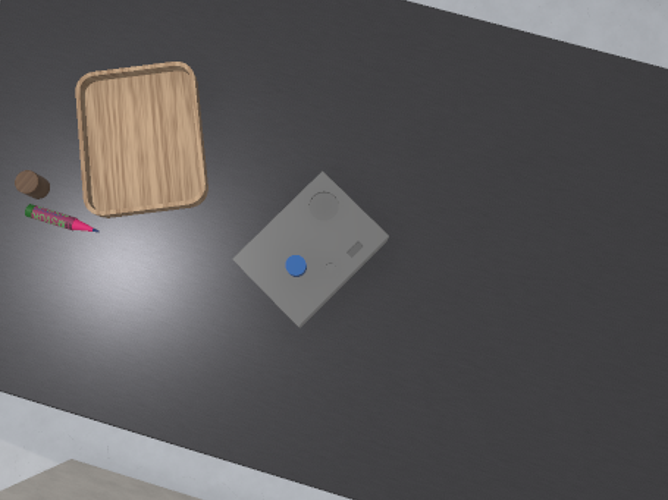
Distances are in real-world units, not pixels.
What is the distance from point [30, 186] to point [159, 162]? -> Around 0.14 m.
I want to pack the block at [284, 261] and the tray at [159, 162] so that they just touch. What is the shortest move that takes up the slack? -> Around 0.08 m.
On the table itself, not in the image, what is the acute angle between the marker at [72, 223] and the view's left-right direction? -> Around 17°.
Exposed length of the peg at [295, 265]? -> Around 0.02 m.
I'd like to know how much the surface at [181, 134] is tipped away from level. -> Around 0°.
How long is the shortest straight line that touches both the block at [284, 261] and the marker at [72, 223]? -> Around 0.16 m.
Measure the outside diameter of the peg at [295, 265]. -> Around 0.02 m.
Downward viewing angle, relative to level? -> Around 83°.
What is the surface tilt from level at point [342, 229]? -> Around 0°.
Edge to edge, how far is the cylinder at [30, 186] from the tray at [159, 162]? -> Around 0.04 m.
